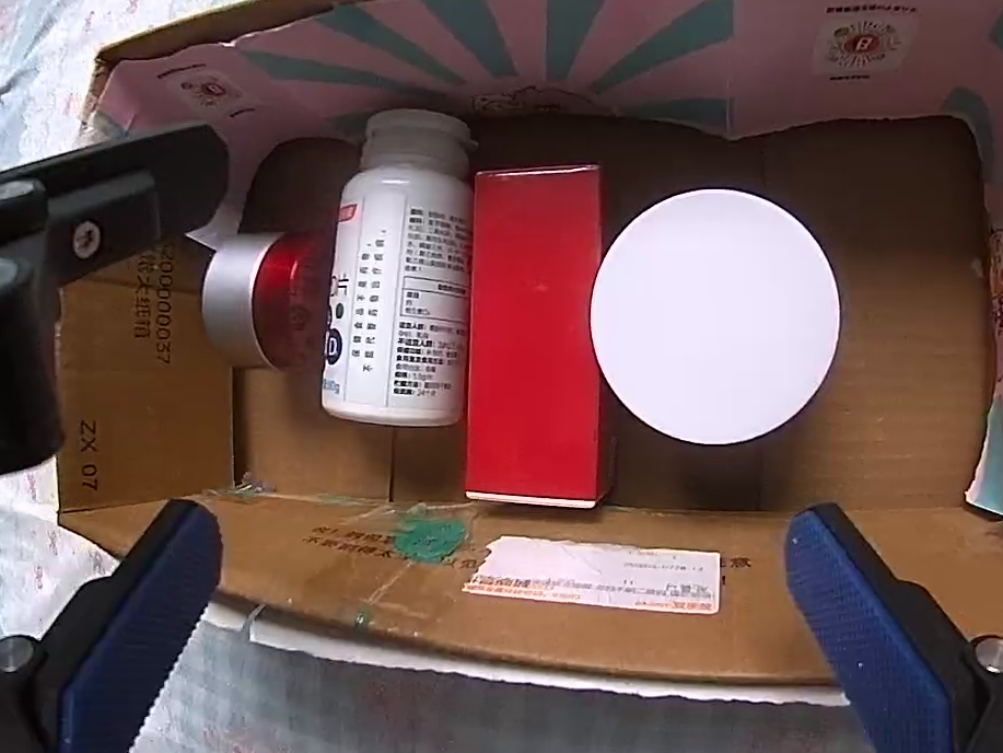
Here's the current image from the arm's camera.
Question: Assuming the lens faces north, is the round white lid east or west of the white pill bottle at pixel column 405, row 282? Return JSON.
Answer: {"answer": "east"}

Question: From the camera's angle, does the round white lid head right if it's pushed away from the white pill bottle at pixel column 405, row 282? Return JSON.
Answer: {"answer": "yes"}

